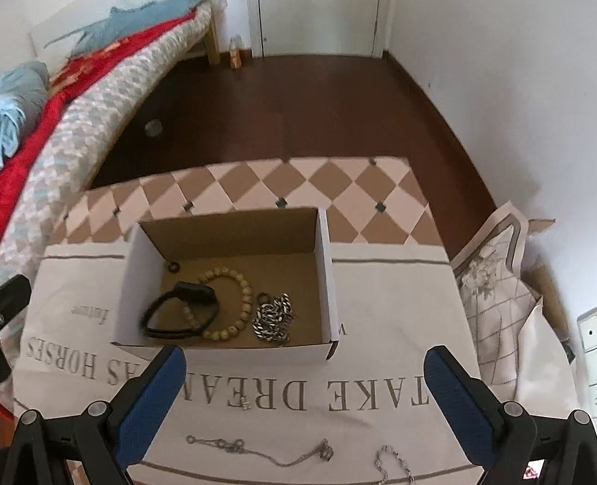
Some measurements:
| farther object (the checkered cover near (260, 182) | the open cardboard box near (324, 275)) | checkered cover |
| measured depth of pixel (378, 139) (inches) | 45 |
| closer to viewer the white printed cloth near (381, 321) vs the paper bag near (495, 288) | white printed cloth |
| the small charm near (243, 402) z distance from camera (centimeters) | 22 |
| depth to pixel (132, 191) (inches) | 15 |
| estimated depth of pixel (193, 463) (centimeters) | 19 |
